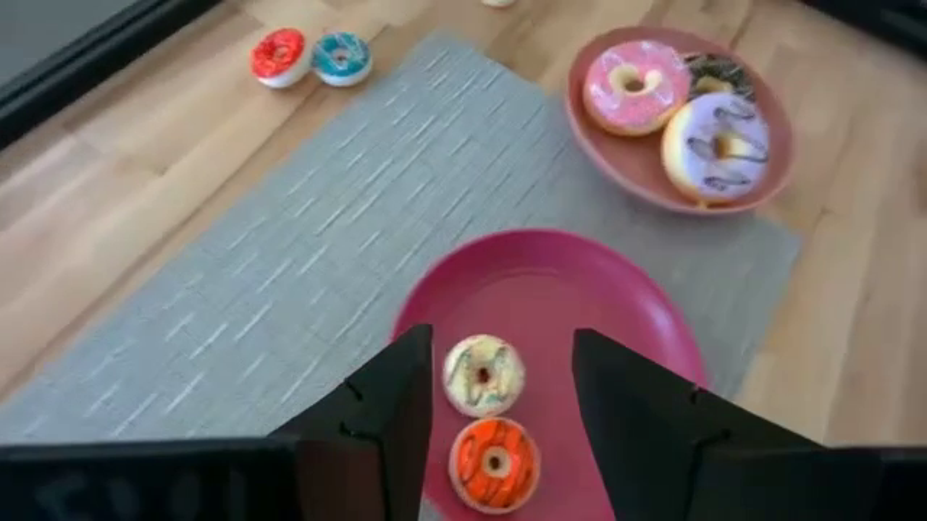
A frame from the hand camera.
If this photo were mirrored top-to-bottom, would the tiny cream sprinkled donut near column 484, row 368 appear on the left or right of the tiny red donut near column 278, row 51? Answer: right
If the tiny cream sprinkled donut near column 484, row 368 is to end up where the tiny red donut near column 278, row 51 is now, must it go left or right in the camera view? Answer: left
